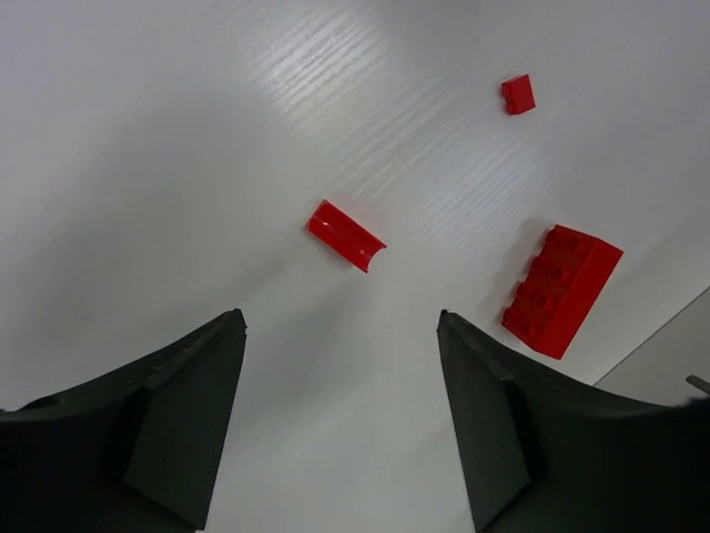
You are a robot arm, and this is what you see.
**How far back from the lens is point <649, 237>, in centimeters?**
It's roughly 25.2 cm from the lens.

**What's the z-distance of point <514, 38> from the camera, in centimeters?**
19.8 cm.

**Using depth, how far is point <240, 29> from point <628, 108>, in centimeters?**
My estimate is 19.5 cm.

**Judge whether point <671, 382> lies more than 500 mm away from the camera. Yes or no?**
no

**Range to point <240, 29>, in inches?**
It's about 6.8 in away.

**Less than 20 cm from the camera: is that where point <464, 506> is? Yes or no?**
no

